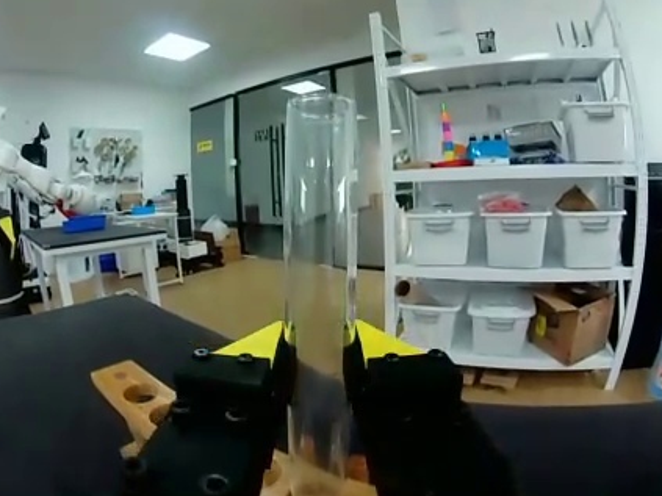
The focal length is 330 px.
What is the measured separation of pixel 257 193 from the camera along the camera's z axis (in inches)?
163.45

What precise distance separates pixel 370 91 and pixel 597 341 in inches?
118.86

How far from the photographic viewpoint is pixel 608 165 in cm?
90.0

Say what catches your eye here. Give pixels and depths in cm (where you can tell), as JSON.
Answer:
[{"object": "clear test tube", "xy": [321, 279]}, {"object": "rack", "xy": [133, 396], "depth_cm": 16.1}]

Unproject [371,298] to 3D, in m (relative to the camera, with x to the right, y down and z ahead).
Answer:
(0.335, 0.419, 2.722)

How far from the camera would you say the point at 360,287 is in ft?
9.903

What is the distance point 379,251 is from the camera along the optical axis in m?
3.528

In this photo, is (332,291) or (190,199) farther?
(190,199)

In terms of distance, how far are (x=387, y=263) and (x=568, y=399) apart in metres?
1.089

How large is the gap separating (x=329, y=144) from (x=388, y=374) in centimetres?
6.7

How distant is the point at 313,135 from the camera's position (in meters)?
0.095

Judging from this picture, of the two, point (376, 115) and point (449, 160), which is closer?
point (449, 160)

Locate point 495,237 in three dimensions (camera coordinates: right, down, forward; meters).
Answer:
(0.657, -0.028, 1.214)

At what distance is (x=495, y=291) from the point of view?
4.785 ft

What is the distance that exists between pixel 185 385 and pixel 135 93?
17.253 feet

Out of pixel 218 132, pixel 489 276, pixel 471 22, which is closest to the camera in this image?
pixel 489 276

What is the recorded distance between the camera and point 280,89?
369.4 cm

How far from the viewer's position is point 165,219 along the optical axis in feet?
10.951
